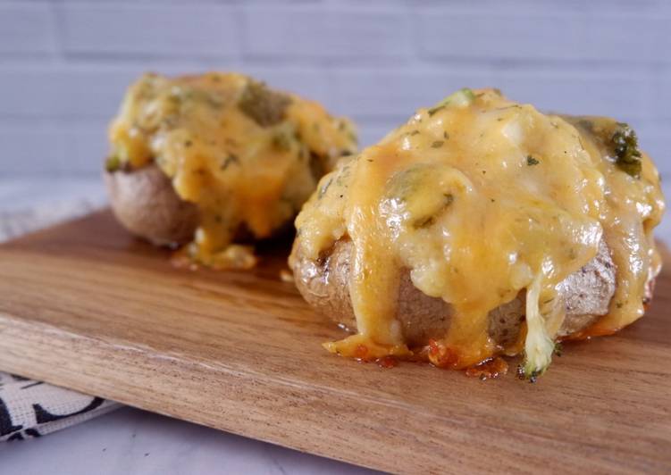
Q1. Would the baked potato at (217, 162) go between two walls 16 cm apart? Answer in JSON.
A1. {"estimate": true}

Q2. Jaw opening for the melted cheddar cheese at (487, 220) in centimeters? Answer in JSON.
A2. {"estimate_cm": 8.7}

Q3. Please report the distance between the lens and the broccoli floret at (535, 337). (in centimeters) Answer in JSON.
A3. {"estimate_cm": 25.9}

